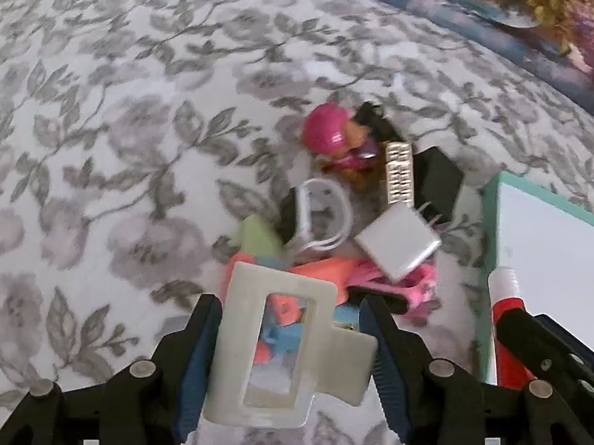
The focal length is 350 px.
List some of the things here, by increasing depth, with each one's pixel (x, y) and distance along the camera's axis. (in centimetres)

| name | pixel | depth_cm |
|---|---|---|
| orange plastic toy | [286, 309] | 18.9 |
| white square box | [400, 240] | 21.6 |
| pink toy figure | [329, 130] | 22.9 |
| black box | [438, 181] | 25.4 |
| white ring | [322, 187] | 26.0 |

